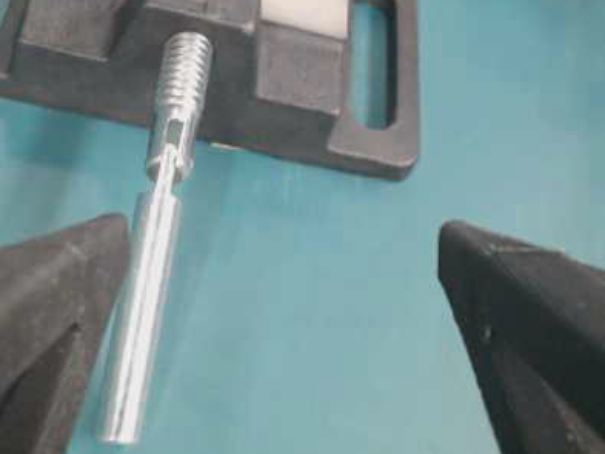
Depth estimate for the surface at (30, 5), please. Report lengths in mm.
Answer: 284 mm
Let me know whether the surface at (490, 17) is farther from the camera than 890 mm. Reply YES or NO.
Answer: NO
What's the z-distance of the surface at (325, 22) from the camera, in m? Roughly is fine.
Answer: 0.32 m
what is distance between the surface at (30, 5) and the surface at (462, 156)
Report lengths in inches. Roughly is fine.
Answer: 6 in
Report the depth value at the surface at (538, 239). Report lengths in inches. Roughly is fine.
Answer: 13 in
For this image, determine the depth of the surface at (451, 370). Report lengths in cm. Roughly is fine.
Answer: 29 cm
